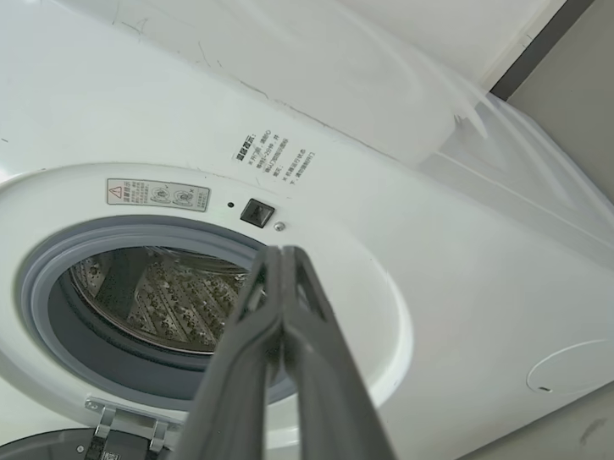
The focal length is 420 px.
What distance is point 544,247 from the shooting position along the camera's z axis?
0.344 metres

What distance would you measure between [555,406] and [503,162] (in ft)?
1.016

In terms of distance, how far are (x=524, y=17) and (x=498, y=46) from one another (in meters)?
0.060

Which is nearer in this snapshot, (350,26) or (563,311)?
(563,311)

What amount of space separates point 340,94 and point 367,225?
10.4cm

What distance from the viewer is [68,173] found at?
0.306m

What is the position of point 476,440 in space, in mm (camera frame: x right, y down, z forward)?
(228, 284, 576)

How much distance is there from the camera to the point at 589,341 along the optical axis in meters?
0.430

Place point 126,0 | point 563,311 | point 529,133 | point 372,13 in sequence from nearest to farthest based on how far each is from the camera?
1. point 126,0
2. point 563,311
3. point 529,133
4. point 372,13

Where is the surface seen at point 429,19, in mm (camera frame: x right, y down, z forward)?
(221, -385, 781)

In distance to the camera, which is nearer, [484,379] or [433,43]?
[484,379]

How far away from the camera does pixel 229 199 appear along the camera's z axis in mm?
328

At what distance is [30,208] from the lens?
1.074 feet

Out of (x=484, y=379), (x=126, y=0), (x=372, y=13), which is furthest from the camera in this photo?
(x=372, y=13)

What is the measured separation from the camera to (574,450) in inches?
20.38

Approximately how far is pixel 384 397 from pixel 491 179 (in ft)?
0.895

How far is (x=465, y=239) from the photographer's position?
0.335 meters

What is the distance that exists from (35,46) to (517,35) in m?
0.827

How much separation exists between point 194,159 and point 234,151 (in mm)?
28

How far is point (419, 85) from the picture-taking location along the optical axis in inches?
20.05

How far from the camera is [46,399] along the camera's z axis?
0.521m

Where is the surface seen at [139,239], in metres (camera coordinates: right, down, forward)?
(-0.144, 0.008, 0.350)

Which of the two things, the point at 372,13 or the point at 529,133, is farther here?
the point at 372,13
